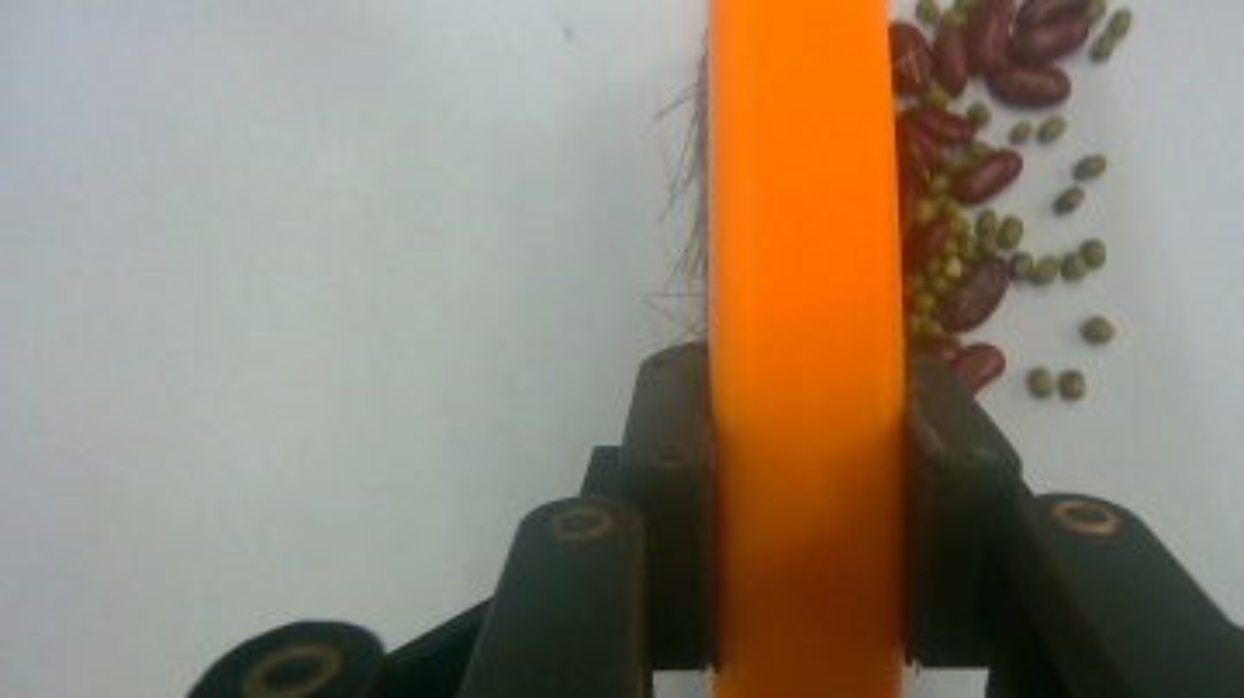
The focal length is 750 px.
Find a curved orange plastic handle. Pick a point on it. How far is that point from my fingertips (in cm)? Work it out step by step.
Where the fingertips would meet: pixel (790, 472), depth ≈ 11.2 cm
Curved orange plastic handle: pixel (806, 343), depth ≈ 8.6 cm
Forward = object depth - fingertip depth = 8.6 - 11.2 = -2.6 cm
Right of the fingertips ≈ 0.0 cm
Down from the fingertips ≈ -1.7 cm
Straight-line distance = √(forward² + right² + down²) = √((-2.6)² + 0.0² + (-1.7)²) = 3.1 cm
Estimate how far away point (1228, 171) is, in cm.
14.2
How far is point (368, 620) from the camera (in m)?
0.172
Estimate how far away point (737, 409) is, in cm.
8.7
